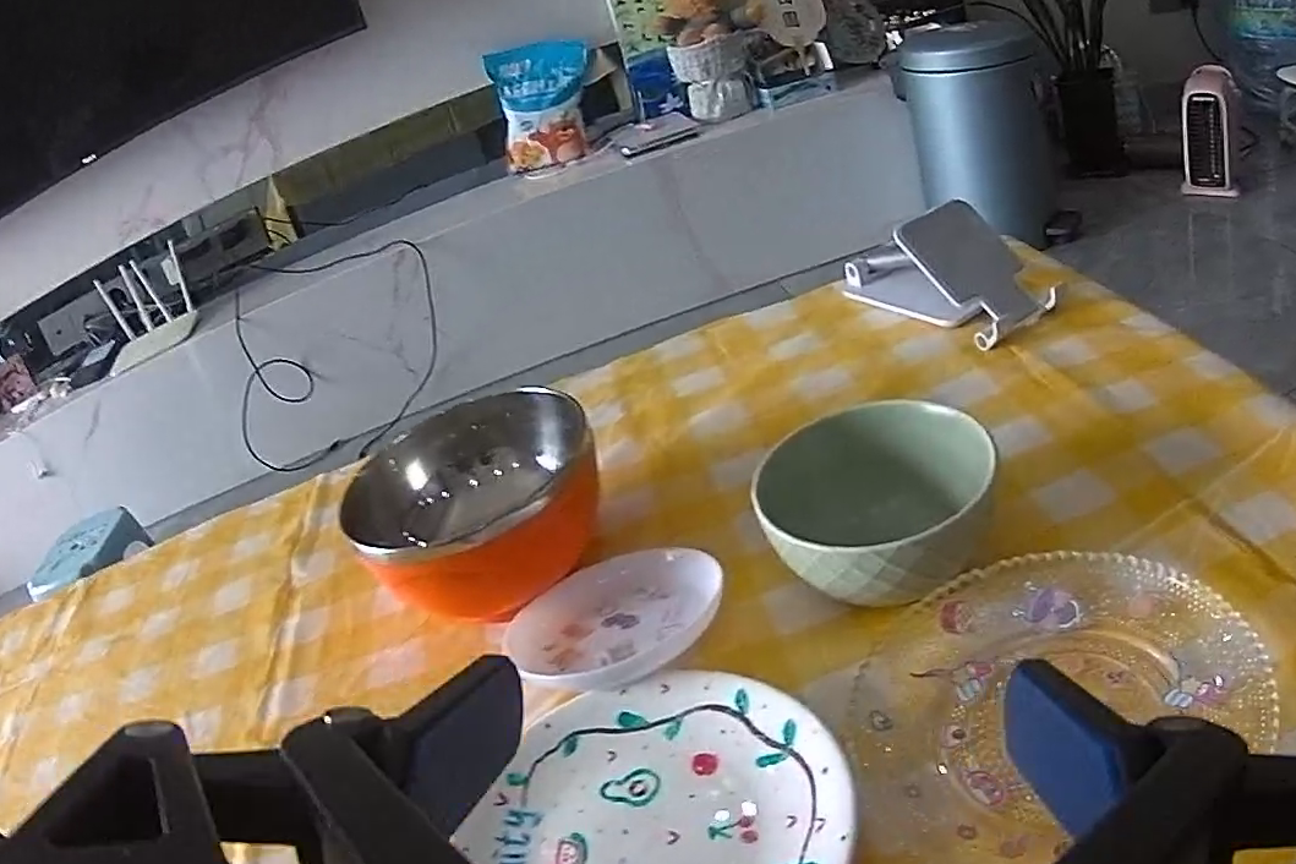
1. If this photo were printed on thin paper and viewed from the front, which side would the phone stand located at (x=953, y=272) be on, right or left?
Right
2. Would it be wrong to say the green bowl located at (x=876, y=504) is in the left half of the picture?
Yes
